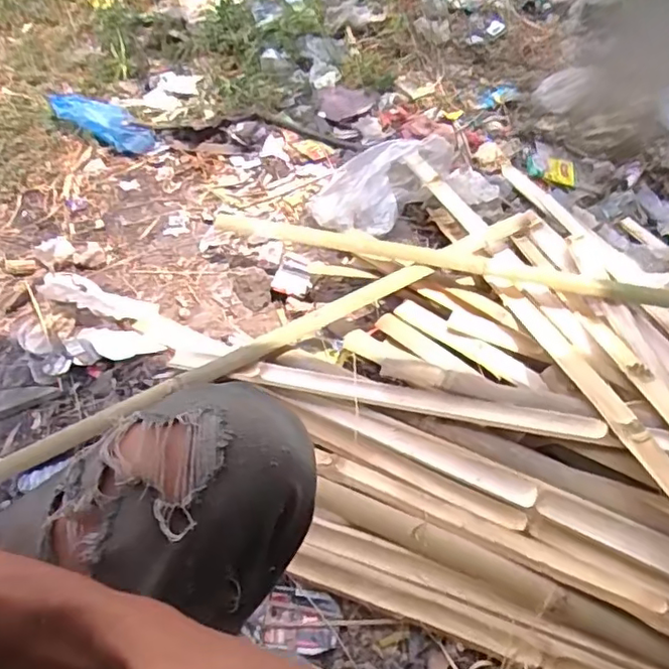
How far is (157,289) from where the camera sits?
1075 millimetres

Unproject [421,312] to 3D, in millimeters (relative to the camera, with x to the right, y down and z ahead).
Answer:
(145, -36, 1016)

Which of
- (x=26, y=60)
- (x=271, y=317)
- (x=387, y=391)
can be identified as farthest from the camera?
(x=26, y=60)

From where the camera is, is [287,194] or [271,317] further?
[287,194]

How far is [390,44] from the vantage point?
5.309ft

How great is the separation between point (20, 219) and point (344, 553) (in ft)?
2.821

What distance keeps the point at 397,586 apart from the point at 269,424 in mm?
462

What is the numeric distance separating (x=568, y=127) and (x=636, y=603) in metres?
1.120

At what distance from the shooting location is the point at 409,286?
102.3cm

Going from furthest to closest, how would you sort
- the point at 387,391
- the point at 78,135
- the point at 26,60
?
1. the point at 26,60
2. the point at 78,135
3. the point at 387,391

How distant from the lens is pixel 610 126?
1.423 meters

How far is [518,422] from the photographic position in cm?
81.5

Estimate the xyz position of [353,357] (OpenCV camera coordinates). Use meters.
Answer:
(0.030, 0.036, 0.975)

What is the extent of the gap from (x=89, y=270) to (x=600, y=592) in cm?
92.0

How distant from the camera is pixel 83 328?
1001mm

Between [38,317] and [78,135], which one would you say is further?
[78,135]

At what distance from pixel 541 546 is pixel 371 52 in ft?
4.387

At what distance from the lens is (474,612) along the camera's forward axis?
28.20 inches

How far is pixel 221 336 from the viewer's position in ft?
3.335

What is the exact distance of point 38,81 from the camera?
1.374m

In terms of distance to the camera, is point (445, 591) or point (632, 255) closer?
point (445, 591)

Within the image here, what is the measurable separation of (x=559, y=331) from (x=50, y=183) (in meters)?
0.977

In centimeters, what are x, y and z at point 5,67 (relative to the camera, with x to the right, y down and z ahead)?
(-73.8, -60.0, 137.2)
